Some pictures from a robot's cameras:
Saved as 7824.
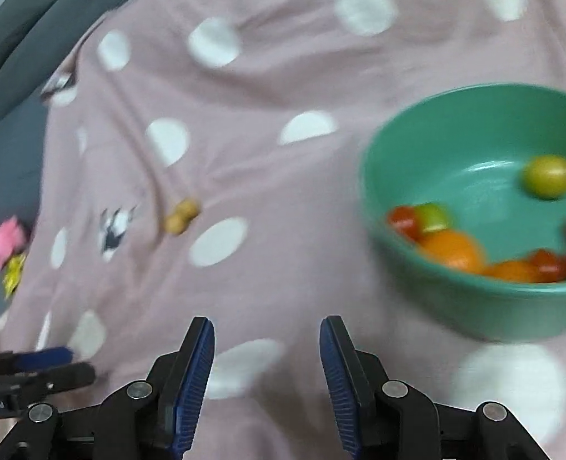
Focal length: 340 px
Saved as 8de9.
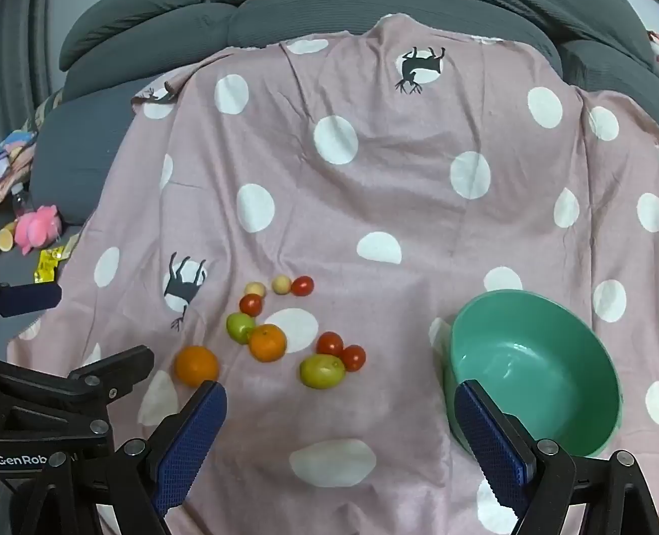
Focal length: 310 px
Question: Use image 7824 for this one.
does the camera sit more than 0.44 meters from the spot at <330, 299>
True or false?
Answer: False

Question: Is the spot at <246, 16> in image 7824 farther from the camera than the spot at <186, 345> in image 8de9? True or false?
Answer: True

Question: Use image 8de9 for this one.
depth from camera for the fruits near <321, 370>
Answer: 0.291 meters

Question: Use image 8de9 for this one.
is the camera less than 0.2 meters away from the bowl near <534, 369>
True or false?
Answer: False

